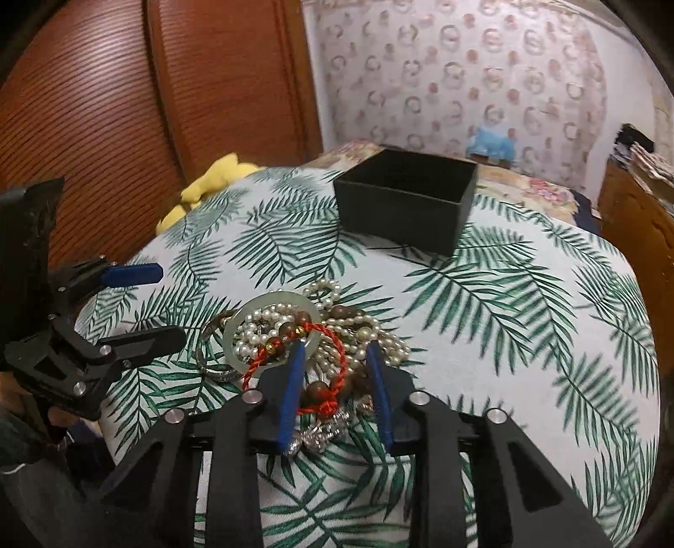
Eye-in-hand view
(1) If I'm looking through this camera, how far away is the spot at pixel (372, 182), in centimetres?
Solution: Looking through the camera, the spot at pixel (372, 182) is about 30.5cm away.
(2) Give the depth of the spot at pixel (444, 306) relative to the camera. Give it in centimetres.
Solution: Measured from the camera, the spot at pixel (444, 306) is 19.0cm away.
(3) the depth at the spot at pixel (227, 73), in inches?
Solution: Along the camera's viewing axis, the spot at pixel (227, 73) is 29.6in out.
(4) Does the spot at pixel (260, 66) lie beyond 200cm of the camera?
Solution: No
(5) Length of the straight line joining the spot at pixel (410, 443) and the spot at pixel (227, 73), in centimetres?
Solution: A string stretched from the spot at pixel (410, 443) to the spot at pixel (227, 73) would measure 125.6cm.
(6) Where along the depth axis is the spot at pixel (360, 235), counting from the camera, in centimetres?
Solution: Measured from the camera, the spot at pixel (360, 235) is 27.1cm away.
